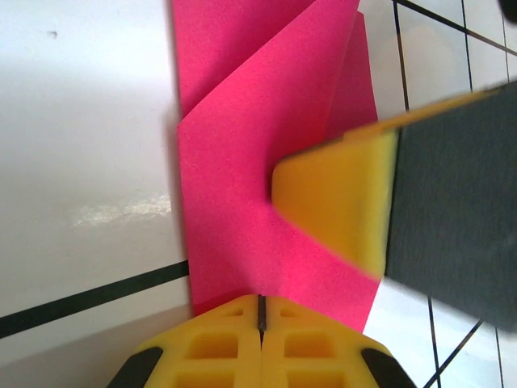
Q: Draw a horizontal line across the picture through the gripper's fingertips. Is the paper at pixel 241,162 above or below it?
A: Above.
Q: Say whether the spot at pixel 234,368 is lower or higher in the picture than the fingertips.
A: Lower.
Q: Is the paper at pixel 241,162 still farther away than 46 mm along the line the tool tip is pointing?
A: No.
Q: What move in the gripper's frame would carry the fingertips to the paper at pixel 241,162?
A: Left: 6 mm, then up: 39 mm, then forward: 19 mm.
